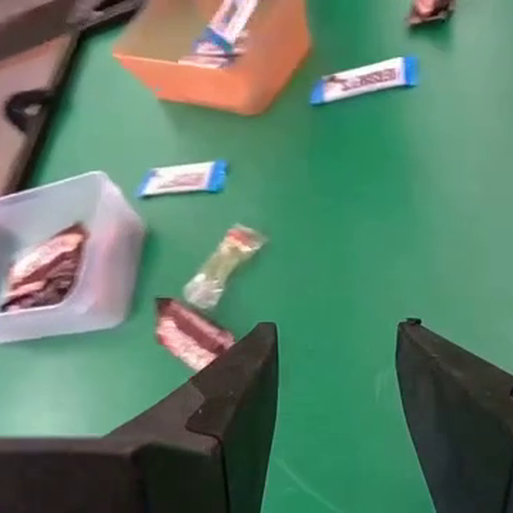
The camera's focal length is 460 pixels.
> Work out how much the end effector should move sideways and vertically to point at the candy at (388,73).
Right by 6.9cm and up by 7.2cm.
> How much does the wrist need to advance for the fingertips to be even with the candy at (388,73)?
33.7cm.
